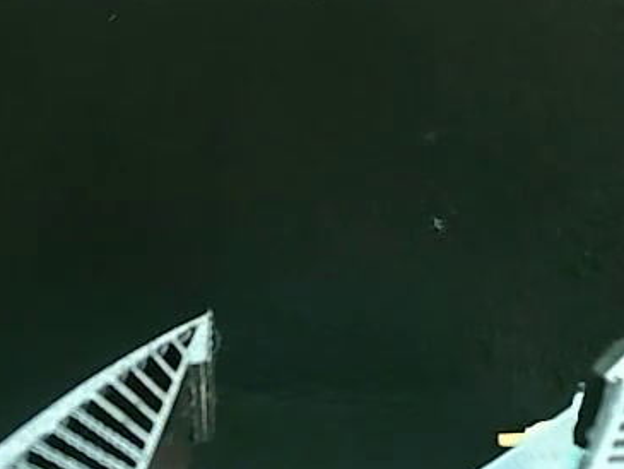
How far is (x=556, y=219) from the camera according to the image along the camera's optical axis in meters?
0.419

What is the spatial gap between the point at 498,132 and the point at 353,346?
0.506 feet

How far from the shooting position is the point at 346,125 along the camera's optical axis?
470mm

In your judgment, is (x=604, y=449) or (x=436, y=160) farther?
(x=436, y=160)

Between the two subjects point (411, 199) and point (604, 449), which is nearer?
point (604, 449)

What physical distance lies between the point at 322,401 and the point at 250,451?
0.043 metres

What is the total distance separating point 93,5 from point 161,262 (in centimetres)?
22.2

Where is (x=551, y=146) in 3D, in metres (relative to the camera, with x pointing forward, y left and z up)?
(0.442, -0.135, 0.050)

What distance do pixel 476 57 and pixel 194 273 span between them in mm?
218

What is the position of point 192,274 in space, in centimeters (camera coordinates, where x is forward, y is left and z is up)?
(43.7, 6.8, -2.3)

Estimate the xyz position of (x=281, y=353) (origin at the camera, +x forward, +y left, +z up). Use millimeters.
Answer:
(406, 16, -63)

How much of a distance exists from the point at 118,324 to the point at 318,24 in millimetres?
236

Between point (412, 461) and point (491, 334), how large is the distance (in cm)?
7.5

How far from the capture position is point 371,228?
433 mm

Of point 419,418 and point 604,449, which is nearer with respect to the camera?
point 604,449

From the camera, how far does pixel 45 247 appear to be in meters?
0.461

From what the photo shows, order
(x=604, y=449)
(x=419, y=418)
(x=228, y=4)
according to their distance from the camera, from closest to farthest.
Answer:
(x=604, y=449)
(x=419, y=418)
(x=228, y=4)

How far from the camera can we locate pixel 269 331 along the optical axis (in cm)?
41.3

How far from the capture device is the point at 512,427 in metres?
0.371

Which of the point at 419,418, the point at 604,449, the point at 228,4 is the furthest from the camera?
the point at 228,4

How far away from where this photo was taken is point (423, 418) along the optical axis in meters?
0.379

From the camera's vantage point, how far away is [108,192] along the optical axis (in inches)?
18.65

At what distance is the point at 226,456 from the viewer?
38.4 cm
